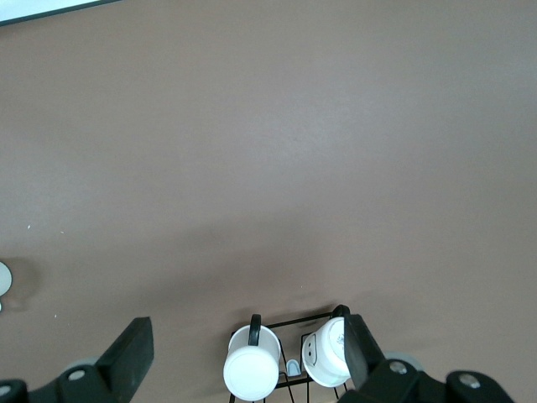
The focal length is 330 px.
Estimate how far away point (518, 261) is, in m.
0.64
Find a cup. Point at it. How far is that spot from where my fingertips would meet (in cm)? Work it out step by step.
Where the fingertips would meet: at (249, 321), depth ≈ 16.4 cm
Cup: at (250, 367), depth ≈ 48.6 cm
Forward = object depth − fingertip depth = 48.6 − 16.4 = 32.2 cm
Right of the fingertips ≈ -2.0 cm
Down from the fingertips ≈ 18.8 cm
Total distance = √(forward² + right² + down²) = √(32.2² + (-2.0)² + 18.8²) = 37.3 cm
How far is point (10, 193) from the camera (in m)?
0.62
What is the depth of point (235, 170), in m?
0.62
